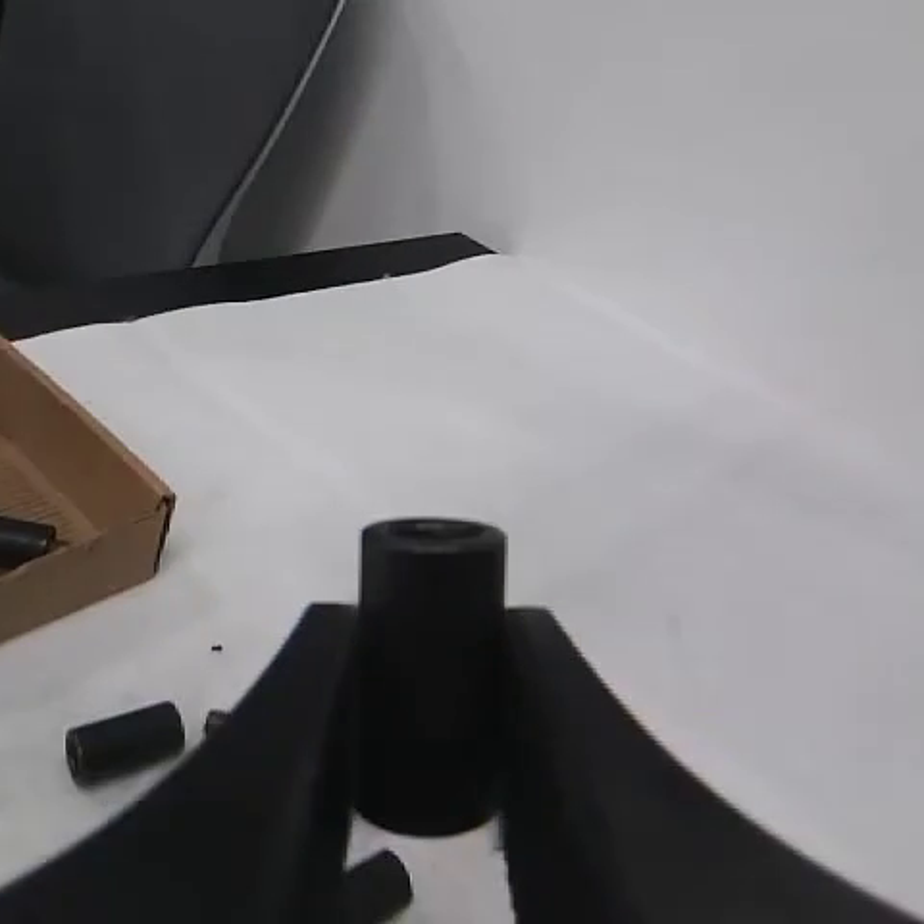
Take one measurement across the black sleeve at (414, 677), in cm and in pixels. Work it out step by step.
Actual size: about 1.5 cm
Opposite edges: (357, 677), (503, 677)
Size in pixels = 503 - 357 = 146 px
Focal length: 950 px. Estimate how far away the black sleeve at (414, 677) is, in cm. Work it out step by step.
Distance from the camera = focal length * actual size / size in pixels = 950 * 1.5 / 146 = 9.8 cm
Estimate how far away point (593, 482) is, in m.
0.54
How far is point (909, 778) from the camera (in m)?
0.40
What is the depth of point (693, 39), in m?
0.70
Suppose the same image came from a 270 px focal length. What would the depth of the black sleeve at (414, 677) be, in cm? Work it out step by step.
Distance from the camera = focal length * actual size / size in pixels = 270 * 1.5 / 146 = 2.8 cm
